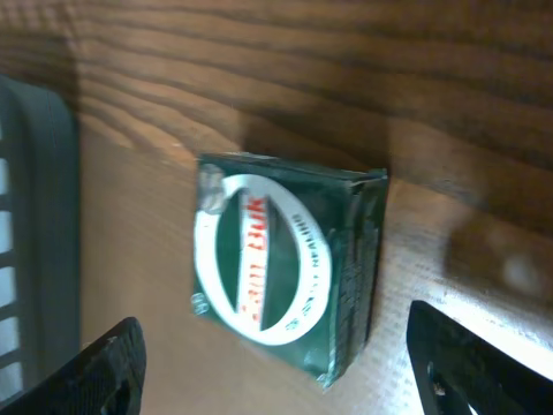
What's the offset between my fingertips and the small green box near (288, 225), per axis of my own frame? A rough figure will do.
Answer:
0 inches to the right, 1 inch up, 1 inch forward
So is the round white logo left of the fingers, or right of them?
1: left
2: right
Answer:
2
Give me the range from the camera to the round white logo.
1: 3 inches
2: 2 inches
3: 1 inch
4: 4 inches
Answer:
4
